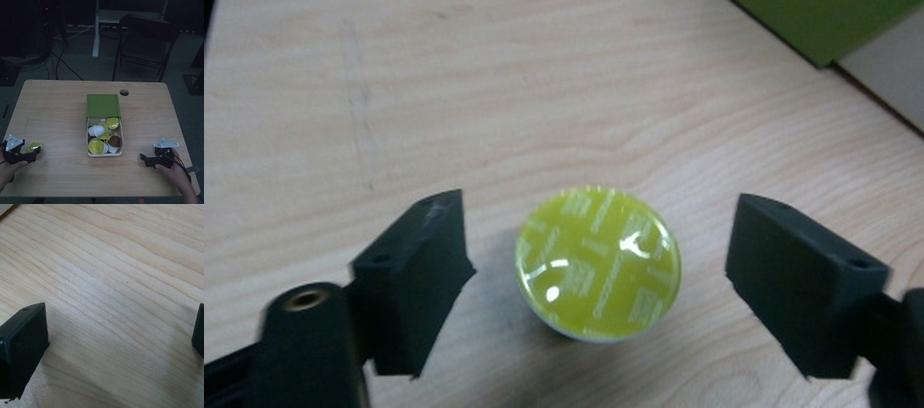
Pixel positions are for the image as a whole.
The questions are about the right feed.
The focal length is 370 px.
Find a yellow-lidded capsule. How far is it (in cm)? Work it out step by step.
Location: (597, 260)
Endpoints: (533, 309), (661, 219)
Size in pixels = sqrt((661 - 533)^2 + (309 - 219)^2) = 156 px
Real size: about 5.4 cm
Distance from the camera = focal length * real size / size in pixels = 370 * 5.4 / 156 = 12.8 cm
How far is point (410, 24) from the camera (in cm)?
24.8
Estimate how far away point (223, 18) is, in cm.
24.1
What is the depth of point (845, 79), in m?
0.237
